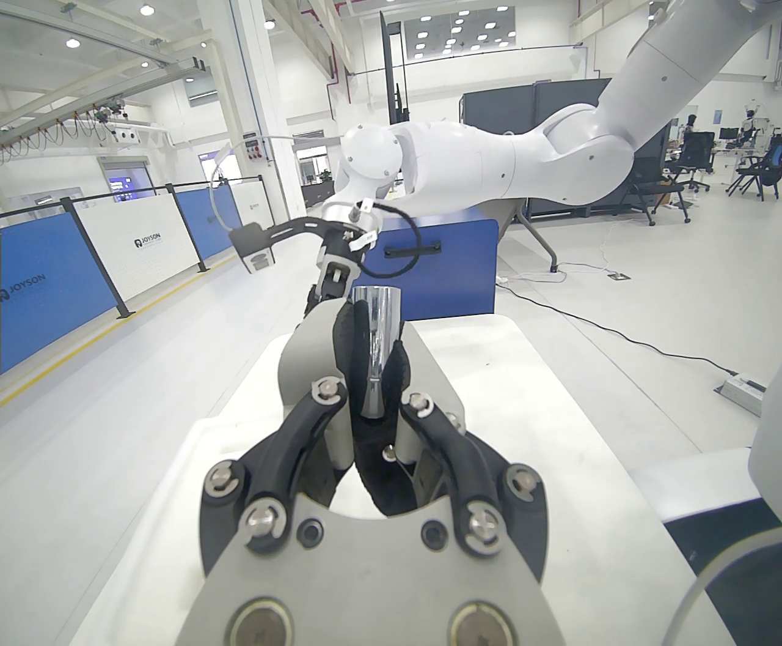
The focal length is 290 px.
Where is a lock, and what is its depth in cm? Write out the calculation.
Location: (377, 323)
Endpoints: (376, 285), (376, 418)
Size in pixels = 418 − 285 = 133 px
True size ≈ 4.9 cm
Depth = focal length × true size / size in pixels = 290 × 4.9 / 133 = 10.7 cm
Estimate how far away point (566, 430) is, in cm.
39.2
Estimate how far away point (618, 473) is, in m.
0.326
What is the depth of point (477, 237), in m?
0.693
